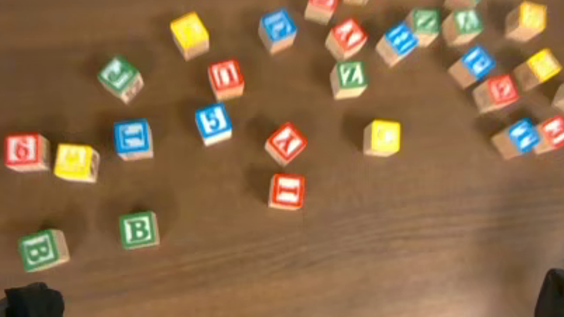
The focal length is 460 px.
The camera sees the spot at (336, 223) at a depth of 48 cm.
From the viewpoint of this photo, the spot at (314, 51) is 52 cm away.
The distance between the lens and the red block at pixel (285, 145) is 46 cm.
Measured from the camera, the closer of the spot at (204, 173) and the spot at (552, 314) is the spot at (552, 314).
